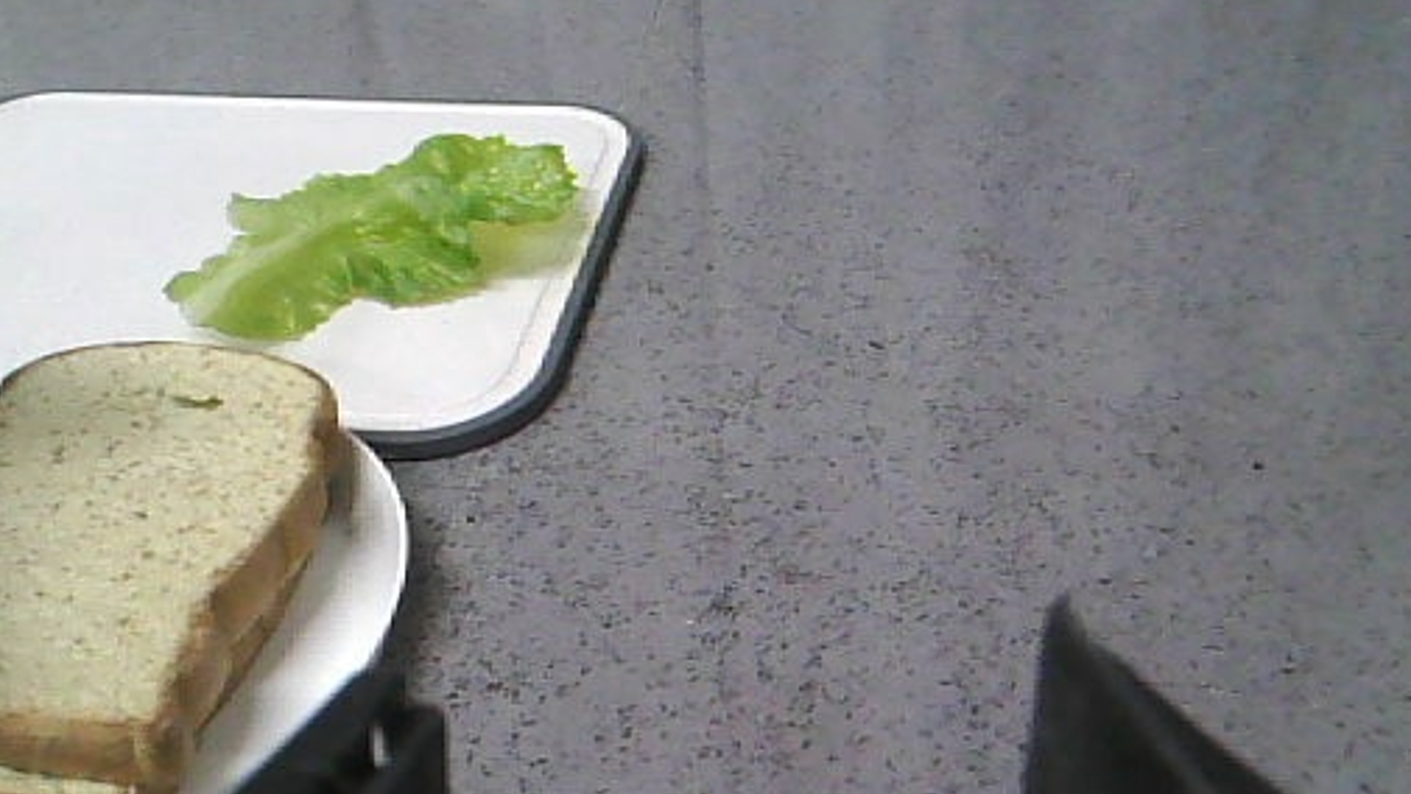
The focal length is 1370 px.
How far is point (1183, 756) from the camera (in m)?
0.09
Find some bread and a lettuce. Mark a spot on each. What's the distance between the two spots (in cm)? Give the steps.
Bread: at (155, 476), depth ≈ 36.6 cm
Lettuce: at (384, 233), depth ≈ 50.3 cm
Difference across the image ≈ 8.4 cm
Depth difference = 50.3 − 36.6 = 13.7 cm
Total distance = √(difference across the image² + depth difference²) = √(8.4² + 13.7²) = 16.1 cm
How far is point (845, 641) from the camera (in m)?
0.36
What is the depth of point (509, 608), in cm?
37.7
